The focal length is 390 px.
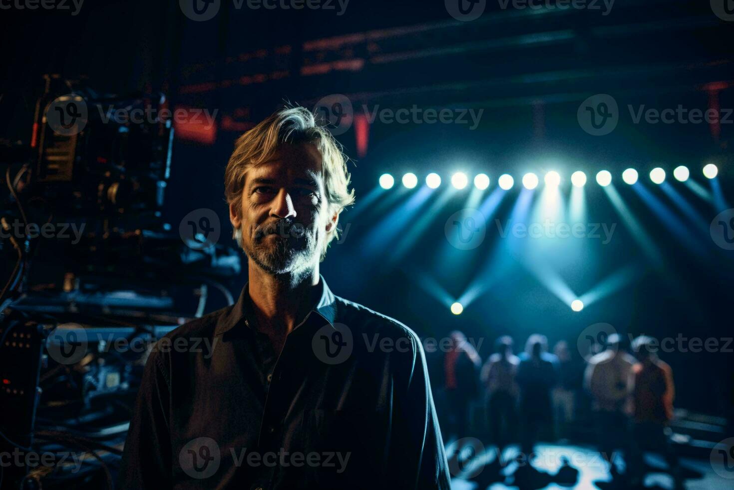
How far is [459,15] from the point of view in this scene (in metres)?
4.03

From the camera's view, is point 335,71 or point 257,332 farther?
point 335,71

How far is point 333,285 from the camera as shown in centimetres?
894

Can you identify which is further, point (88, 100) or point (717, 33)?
point (717, 33)

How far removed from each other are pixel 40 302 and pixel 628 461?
6.35m

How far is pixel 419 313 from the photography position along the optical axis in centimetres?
1044

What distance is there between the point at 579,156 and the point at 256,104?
17.0ft

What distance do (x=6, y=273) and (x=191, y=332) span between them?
2205 millimetres

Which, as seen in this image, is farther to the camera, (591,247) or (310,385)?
(591,247)

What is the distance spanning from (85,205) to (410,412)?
1.75 meters

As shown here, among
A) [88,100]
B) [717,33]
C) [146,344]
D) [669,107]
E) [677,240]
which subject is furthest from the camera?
[677,240]

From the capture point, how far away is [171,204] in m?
3.73

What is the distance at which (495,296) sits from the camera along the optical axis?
10305mm

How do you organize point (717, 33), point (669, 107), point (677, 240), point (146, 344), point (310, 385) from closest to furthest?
point (310, 385) < point (146, 344) < point (717, 33) < point (669, 107) < point (677, 240)

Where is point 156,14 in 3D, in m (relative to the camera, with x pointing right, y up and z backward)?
(-1.80, 1.96, -3.36)

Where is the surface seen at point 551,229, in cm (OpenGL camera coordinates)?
(413, 34, -880)

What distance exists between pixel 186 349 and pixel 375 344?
0.63m

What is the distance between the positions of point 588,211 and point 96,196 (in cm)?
916

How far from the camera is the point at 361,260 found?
9398 mm

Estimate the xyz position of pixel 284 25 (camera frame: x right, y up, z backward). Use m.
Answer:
(-0.94, 2.52, -4.51)

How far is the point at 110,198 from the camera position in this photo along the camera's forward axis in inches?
71.2

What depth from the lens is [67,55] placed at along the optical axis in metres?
3.21

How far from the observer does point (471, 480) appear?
4840 millimetres
